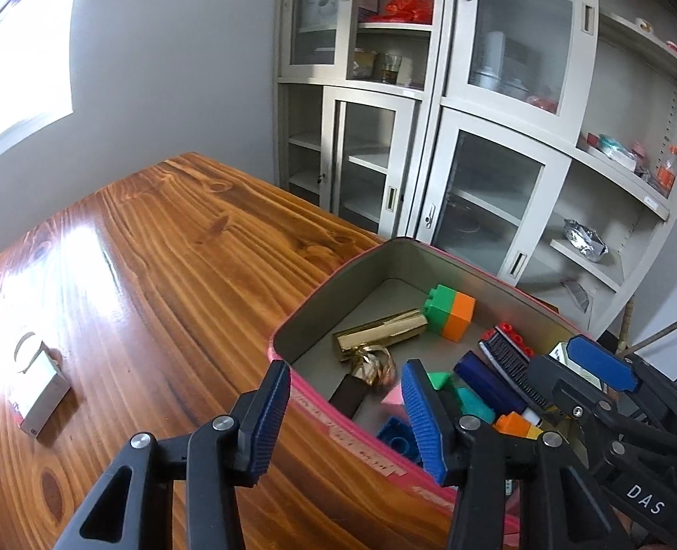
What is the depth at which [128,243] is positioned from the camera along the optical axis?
34.2 centimetres

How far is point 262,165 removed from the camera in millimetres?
1453

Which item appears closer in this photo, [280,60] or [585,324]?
[585,324]

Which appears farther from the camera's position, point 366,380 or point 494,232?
point 494,232

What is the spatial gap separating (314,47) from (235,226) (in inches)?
49.02

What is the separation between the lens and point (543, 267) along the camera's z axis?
105.1 cm

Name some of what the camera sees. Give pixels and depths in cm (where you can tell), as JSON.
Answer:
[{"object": "gold tube", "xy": [380, 334], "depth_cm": 22.7}, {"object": "small white box", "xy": [40, 395]}, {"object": "green-orange block", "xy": [445, 309], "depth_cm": 23.6}, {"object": "gold cap", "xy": [368, 366], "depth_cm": 20.3}, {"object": "green-pink block", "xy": [436, 382]}, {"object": "pink-rimmed metal tin", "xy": [348, 442]}]

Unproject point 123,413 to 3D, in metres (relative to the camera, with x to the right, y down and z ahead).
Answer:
(-0.176, 0.109, 0.168)

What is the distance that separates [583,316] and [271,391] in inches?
49.27

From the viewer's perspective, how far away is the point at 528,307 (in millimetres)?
223

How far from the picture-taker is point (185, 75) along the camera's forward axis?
886 millimetres

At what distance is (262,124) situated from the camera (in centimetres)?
130.8

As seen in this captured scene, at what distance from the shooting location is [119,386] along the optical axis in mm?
186

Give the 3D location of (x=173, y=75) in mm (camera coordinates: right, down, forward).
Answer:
(-680, -836, 845)

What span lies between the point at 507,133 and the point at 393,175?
18.64 inches

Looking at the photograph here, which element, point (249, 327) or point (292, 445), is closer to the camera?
point (292, 445)

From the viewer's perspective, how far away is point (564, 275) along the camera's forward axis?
1.012 m

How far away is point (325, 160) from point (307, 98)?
17.49 inches
